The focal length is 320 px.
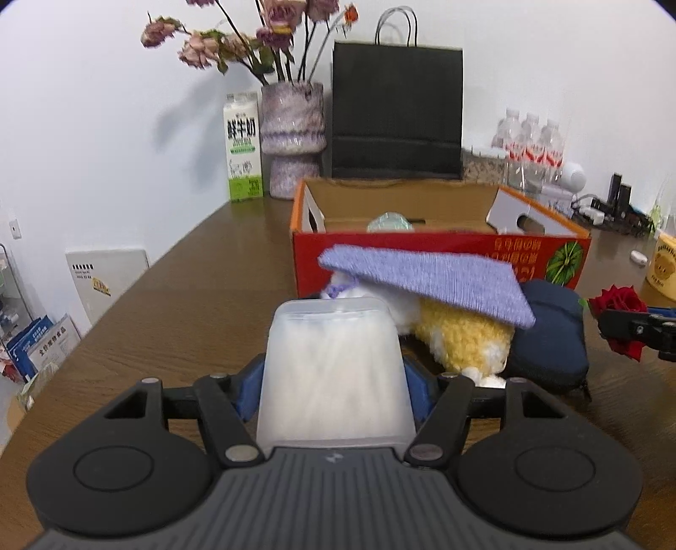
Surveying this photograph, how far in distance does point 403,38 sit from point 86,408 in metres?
0.814

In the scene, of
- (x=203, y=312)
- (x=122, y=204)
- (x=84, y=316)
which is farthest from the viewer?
(x=84, y=316)

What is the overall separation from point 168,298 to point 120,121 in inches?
28.37

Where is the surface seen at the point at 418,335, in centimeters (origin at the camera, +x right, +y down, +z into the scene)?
(5.9, 3.7, 21.5)

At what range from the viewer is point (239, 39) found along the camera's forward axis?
47.3cm

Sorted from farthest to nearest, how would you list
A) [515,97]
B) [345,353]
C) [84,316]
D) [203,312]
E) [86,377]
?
[84,316] > [515,97] > [203,312] > [86,377] > [345,353]

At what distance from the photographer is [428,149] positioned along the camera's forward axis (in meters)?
0.562

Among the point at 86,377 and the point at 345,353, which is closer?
the point at 345,353

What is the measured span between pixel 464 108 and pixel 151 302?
723 mm

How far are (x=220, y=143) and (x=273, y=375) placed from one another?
72.7 centimetres

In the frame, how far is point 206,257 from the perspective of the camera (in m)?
0.393

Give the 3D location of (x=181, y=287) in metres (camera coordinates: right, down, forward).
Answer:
(-0.172, 0.005, 0.325)

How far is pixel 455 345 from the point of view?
0.599 ft

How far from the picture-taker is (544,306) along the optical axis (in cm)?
22.4

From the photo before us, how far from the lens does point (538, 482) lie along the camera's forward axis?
42 mm

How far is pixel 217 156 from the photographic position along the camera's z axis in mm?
700

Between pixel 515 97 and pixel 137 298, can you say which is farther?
pixel 515 97

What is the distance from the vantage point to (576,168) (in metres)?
0.580

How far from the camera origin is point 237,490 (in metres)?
0.047

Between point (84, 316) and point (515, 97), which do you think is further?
point (84, 316)

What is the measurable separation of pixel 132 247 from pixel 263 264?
72.8 cm

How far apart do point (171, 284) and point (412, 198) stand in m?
0.367

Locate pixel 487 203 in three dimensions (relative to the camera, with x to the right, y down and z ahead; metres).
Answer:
(0.257, -0.135, 0.479)
